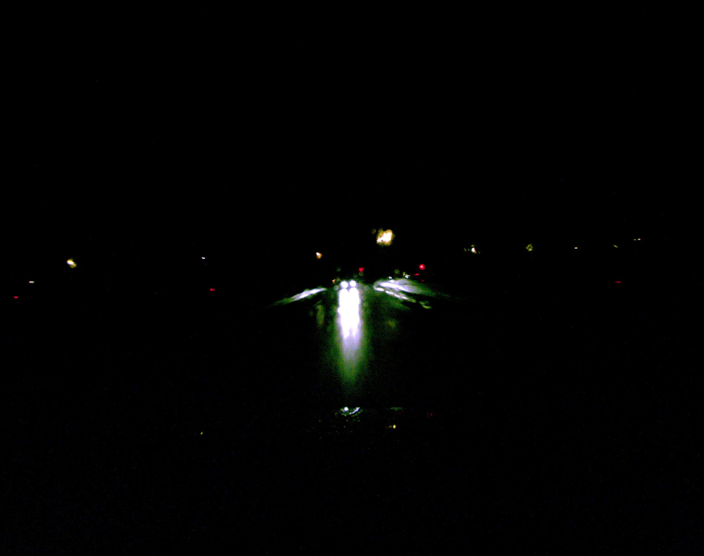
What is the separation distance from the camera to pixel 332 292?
97.9ft

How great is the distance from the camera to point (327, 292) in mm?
29704

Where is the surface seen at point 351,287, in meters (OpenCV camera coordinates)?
(-0.31, 1.08, 38.19)

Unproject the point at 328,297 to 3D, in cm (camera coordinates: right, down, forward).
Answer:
(-236, 154, 2342)

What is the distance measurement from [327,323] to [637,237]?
33.4 m

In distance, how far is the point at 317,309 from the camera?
46.6ft

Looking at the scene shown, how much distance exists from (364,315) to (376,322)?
6.42 feet

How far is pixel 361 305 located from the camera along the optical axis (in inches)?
597

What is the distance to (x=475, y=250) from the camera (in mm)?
61209

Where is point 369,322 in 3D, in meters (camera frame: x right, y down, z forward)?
(0.62, 1.56, 9.36)

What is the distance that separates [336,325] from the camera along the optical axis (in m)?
8.93

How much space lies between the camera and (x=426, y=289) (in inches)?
484

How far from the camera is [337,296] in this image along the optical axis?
2294 centimetres

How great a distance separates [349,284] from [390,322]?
2928cm

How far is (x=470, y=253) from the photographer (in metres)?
60.5
